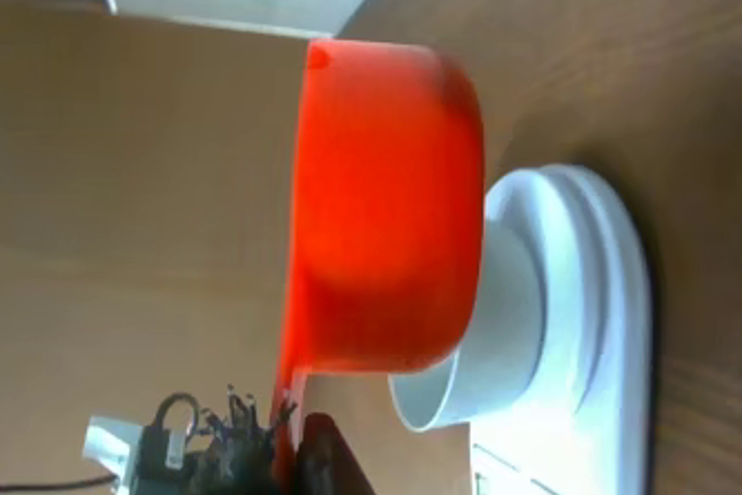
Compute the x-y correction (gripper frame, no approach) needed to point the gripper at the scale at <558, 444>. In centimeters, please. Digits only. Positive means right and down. [12.6, 18.5]
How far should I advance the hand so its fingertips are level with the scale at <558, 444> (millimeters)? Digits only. 191
